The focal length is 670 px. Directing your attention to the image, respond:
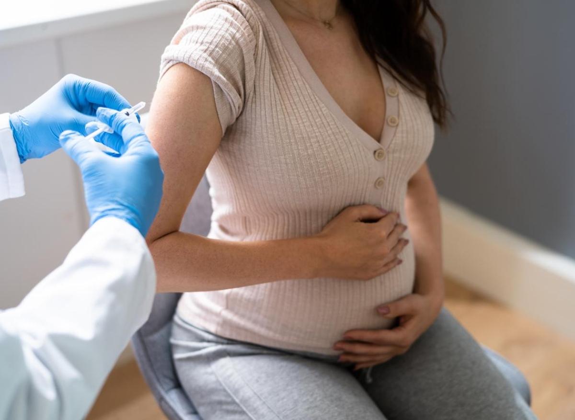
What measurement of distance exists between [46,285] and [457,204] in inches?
70.7

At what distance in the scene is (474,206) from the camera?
7.31ft

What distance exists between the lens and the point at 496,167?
82.9 inches

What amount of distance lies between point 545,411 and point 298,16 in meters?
1.28

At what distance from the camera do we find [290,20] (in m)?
1.15

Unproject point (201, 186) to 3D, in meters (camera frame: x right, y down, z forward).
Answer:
(-0.17, -0.05, 1.30)

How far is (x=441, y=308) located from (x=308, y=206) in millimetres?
406

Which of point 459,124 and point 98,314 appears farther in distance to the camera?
point 459,124

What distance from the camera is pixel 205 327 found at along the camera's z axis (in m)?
1.19

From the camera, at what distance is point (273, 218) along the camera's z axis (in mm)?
1133

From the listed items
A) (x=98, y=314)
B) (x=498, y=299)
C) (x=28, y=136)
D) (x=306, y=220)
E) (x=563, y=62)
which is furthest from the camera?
(x=498, y=299)

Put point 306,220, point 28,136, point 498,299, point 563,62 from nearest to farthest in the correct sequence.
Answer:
point 28,136 → point 306,220 → point 563,62 → point 498,299

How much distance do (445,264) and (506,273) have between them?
23 cm

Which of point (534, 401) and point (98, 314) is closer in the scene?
point (98, 314)

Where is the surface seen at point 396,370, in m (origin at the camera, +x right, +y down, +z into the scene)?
(0.20, 0.29, 1.22)

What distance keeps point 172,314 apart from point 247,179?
0.37 m

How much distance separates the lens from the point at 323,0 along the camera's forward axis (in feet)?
3.96

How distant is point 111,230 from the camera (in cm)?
71

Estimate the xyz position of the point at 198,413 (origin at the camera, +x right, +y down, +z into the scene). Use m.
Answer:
(-0.15, 0.35, 1.15)

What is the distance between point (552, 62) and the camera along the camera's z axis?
186 cm

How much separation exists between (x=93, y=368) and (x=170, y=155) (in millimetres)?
378

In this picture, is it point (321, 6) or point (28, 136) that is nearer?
point (28, 136)

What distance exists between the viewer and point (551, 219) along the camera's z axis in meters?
2.03
